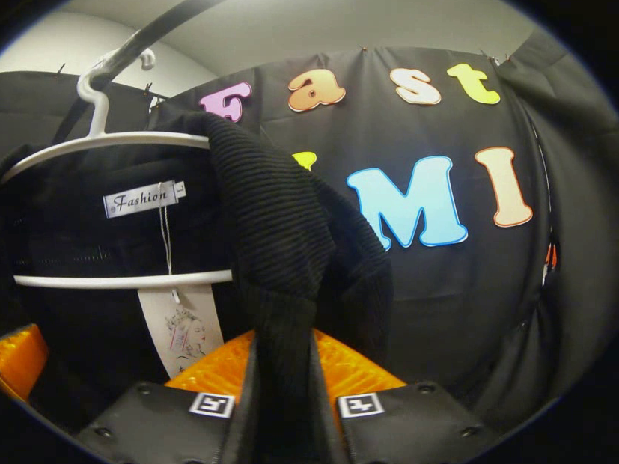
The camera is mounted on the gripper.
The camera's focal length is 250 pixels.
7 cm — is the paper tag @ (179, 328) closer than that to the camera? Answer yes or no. no
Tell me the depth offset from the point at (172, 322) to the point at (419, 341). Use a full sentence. The camera's distance to the point at (419, 341) is greater than its distance to the point at (172, 322) by 51.5 cm.
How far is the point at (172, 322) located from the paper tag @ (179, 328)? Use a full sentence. The actual distance between the point at (172, 322) and the paper tag @ (179, 328) is close to 0.6 cm.
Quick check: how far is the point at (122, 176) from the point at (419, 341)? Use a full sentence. Measured in 3D, the distance from the point at (122, 176) to the point at (419, 341) is 83.7 cm.
